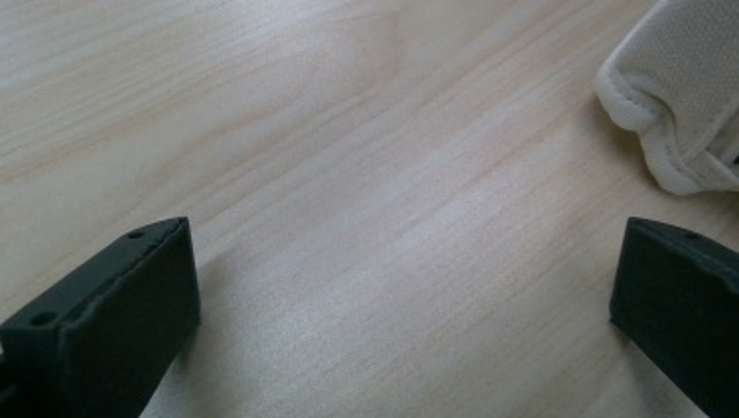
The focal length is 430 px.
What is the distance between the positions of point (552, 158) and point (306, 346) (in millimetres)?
85

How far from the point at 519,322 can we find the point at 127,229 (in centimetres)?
10.2

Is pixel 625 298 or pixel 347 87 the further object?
pixel 347 87

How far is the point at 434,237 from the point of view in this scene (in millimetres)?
112

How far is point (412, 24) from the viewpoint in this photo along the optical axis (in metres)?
0.145

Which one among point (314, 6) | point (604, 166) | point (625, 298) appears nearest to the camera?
point (625, 298)

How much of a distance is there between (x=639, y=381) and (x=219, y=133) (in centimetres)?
12.5

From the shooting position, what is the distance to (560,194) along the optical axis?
118mm

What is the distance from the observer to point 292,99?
5.13 inches

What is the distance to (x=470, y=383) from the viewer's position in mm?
96

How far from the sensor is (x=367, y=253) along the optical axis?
0.359ft

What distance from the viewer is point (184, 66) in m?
0.136

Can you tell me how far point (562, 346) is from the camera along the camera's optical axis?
0.100 m

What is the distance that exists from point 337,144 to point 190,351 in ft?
0.217

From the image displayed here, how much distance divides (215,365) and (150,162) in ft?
0.198

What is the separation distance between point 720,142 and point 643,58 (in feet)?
0.087

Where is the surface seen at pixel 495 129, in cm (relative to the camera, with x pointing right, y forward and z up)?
(3.7, 12.7, 2.4)

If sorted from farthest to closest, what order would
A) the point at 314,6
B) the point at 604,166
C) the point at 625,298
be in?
the point at 314,6 → the point at 604,166 → the point at 625,298

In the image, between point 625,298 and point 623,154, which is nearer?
point 625,298

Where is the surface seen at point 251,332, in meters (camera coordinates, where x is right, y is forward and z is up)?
(-0.028, 0.100, -0.029)

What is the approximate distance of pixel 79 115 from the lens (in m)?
0.127

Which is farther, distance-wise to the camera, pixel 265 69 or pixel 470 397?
pixel 265 69

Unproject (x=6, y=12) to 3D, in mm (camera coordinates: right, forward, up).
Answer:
(-126, 145, 68)
